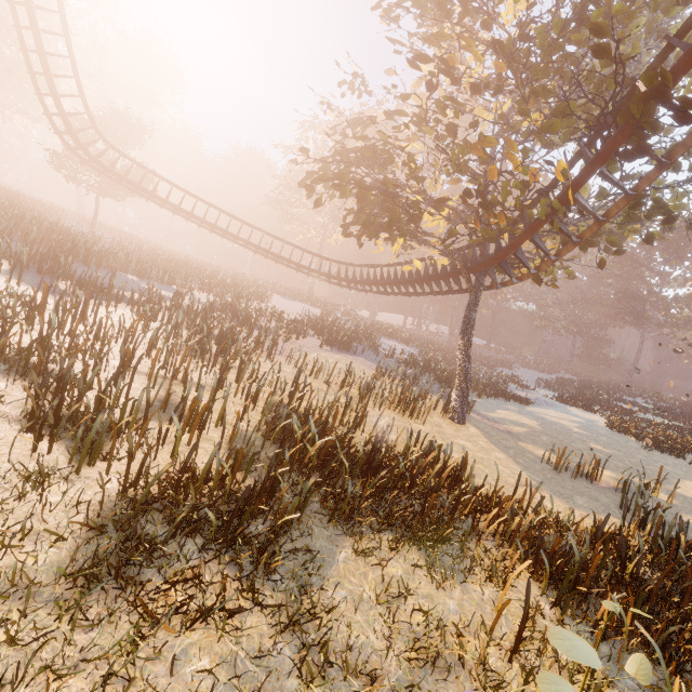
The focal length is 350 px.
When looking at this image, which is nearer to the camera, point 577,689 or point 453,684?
point 453,684

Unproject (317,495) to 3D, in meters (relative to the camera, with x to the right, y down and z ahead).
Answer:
(-0.58, 3.05, 7.05)

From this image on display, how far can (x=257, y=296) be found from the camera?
30.9 metres

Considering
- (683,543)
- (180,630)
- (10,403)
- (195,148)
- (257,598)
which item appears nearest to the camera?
(180,630)

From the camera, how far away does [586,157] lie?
10.1 m

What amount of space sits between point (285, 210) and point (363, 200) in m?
40.3

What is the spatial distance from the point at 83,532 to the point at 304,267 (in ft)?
87.3

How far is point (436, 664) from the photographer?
4.68 meters

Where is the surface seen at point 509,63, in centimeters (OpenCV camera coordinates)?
(473, -817, 999)

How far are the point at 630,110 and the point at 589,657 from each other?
11.1 metres

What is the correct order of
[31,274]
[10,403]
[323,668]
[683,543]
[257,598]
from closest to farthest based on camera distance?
[323,668] → [257,598] → [10,403] → [683,543] → [31,274]

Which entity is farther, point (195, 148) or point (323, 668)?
point (195, 148)

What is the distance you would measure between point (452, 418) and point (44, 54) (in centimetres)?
2736

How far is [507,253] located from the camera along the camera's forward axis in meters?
13.0

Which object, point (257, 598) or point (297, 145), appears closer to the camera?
point (257, 598)

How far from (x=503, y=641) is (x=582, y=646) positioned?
282cm

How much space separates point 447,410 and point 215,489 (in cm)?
1332

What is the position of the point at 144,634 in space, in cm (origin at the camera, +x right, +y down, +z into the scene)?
(-205, 293, 352)

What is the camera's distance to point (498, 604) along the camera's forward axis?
5793 mm

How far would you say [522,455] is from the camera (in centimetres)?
1446

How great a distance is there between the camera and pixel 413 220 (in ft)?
42.9

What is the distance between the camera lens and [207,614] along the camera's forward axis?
390 centimetres

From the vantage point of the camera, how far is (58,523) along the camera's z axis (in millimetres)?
4398
